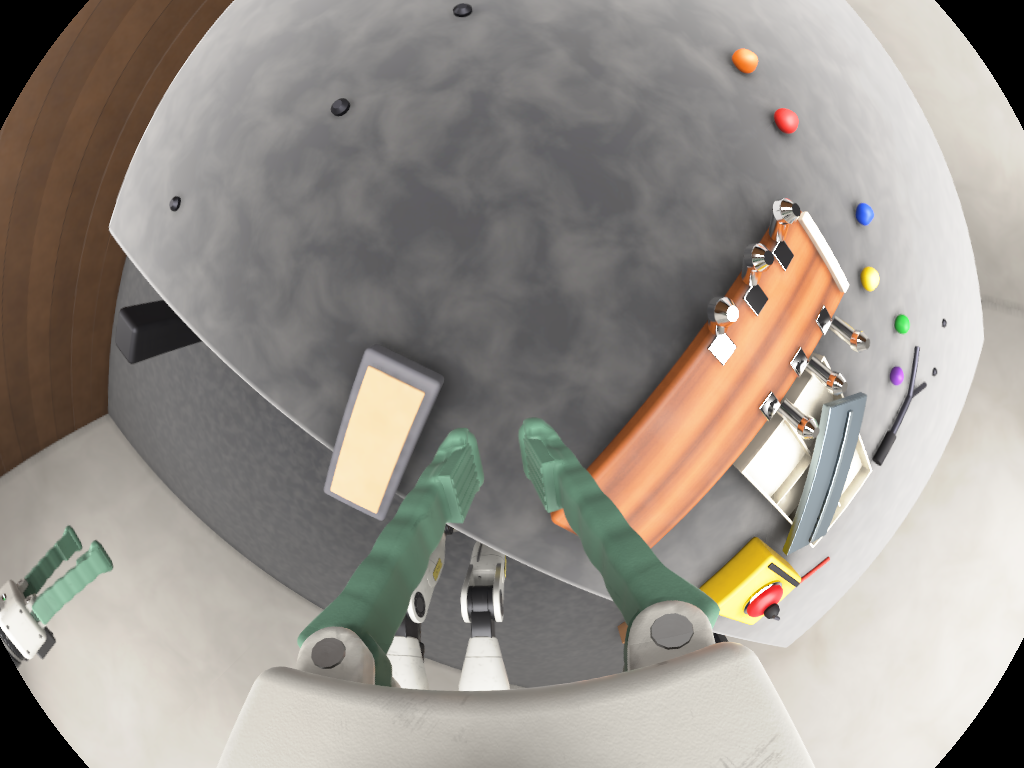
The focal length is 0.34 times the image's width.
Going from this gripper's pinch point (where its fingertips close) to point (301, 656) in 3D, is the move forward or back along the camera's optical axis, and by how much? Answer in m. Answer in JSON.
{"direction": "back", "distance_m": 0.122}

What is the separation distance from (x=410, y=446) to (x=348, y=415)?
2.06 inches

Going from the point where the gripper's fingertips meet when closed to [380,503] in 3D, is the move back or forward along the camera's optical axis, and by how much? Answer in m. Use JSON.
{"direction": "forward", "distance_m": 0.082}

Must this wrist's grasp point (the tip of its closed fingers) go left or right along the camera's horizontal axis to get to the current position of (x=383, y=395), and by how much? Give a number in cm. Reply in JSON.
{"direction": "left", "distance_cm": 8.4}

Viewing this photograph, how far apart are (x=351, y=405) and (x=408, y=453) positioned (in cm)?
5.5

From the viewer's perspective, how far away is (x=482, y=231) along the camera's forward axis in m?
0.222

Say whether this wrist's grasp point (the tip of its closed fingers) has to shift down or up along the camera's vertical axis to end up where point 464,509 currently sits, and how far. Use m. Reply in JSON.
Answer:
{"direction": "down", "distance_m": 0.020}

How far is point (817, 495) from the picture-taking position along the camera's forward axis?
10.41 inches

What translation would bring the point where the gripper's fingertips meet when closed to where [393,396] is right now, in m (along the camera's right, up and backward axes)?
(-0.076, 0.026, -0.055)

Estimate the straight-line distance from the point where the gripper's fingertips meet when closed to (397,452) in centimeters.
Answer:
10.5

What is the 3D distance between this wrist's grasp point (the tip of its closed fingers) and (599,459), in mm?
120

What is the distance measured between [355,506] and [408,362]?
135 millimetres

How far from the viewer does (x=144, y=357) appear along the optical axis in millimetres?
312

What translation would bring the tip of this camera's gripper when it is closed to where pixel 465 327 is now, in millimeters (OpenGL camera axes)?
(-27, 75, -68)

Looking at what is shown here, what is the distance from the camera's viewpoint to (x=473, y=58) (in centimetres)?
17.8

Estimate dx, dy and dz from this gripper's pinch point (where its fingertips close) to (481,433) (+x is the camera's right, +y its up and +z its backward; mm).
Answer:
(-18, -4, -92)

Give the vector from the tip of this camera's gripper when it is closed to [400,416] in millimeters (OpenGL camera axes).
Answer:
(-73, 12, -60)

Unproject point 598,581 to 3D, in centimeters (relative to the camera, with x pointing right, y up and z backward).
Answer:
(9.3, -21.2, -32.0)

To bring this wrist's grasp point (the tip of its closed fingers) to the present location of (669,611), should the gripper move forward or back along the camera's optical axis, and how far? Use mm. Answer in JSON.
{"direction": "back", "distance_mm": 116}

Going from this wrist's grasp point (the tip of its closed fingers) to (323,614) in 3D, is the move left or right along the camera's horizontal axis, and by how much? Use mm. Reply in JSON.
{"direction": "left", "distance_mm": 45}
